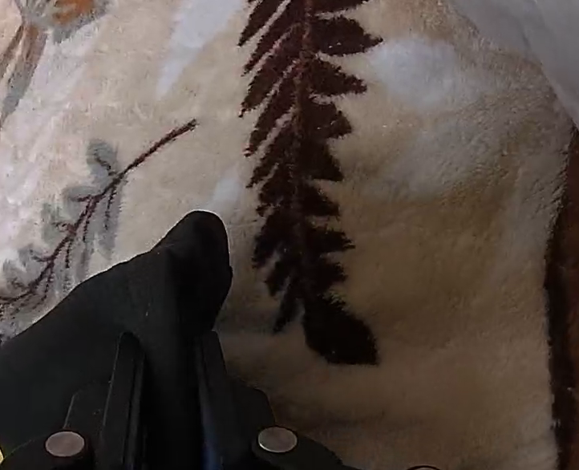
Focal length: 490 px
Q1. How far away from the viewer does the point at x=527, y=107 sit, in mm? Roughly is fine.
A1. 129 mm

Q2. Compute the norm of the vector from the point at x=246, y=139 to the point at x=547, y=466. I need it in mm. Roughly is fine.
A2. 143 mm

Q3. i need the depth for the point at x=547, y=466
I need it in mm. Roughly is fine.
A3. 105 mm

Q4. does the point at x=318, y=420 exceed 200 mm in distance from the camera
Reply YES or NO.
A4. NO

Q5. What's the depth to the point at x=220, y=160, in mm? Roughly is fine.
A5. 178 mm

